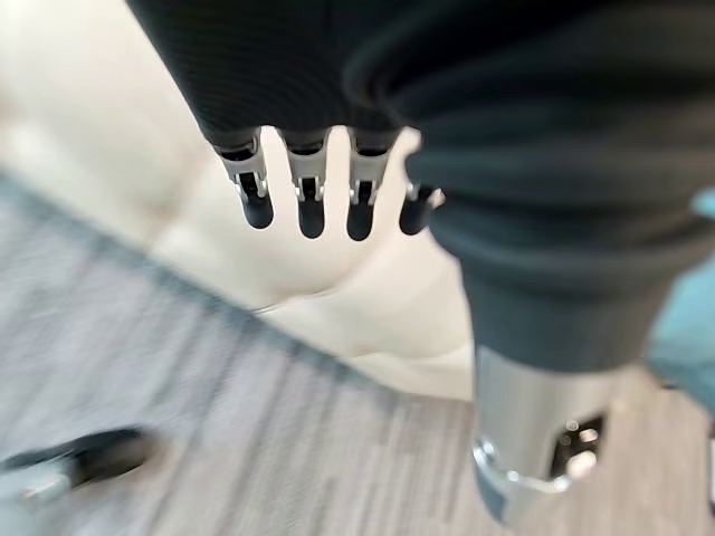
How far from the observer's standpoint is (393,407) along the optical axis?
0.910 m

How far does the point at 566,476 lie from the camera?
3.25 inches

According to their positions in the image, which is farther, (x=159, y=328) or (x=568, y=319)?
(x=159, y=328)

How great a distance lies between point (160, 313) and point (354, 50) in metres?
0.614

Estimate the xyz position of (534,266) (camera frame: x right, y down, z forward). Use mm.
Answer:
(30, -4, 61)

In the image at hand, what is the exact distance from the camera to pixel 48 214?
1.619 feet

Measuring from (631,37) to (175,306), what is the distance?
650 millimetres

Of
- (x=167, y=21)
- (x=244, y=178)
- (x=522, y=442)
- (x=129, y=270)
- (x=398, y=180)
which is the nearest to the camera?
(x=167, y=21)

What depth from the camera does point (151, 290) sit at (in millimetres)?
566

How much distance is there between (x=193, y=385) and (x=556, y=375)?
2.068 ft

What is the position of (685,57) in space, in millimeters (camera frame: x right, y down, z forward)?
(41, -29, 43)

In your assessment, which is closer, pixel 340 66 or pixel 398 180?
pixel 340 66

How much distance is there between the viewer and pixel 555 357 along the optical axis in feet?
0.229

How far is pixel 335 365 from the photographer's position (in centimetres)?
79.8

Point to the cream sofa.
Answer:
(225, 268)

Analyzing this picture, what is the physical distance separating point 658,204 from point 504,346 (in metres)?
0.036

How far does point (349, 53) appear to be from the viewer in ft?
0.199

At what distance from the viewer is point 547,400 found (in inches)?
2.96
